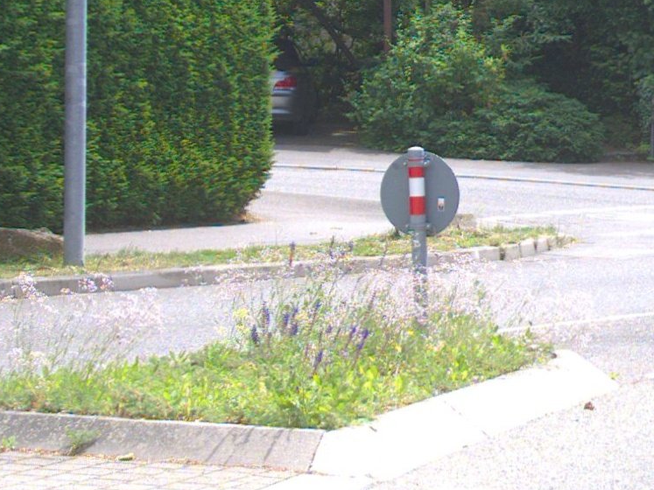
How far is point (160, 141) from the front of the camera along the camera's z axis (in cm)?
2764

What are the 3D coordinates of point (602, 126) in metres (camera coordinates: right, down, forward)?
(3.88, -1.66, 42.07)

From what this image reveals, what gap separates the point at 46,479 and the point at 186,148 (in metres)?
16.8

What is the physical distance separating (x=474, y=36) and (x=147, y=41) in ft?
52.9

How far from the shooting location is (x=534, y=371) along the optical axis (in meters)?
13.9

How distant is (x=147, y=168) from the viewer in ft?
90.1

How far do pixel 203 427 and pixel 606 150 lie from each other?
30.5m

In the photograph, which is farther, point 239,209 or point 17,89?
point 239,209

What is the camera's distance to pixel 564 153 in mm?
41919

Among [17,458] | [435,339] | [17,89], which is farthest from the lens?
[17,89]

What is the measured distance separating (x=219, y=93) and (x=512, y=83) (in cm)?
1475

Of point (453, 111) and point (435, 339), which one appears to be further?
point (453, 111)

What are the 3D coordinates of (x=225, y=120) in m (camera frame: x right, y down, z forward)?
(-0.96, -1.17, 28.30)

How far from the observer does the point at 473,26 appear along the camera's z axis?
43.3 m

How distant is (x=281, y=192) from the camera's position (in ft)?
95.1

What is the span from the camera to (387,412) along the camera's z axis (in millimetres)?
11749

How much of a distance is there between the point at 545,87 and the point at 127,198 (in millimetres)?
16280

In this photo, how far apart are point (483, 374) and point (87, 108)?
541 inches

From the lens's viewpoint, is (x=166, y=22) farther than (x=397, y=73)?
No

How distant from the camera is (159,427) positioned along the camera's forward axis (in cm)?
1171

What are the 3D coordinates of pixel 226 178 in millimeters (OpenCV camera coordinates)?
(-946, -627, 28254)

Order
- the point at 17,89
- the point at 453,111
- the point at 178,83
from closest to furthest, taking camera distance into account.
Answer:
the point at 17,89, the point at 178,83, the point at 453,111

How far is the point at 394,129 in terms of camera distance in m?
42.4
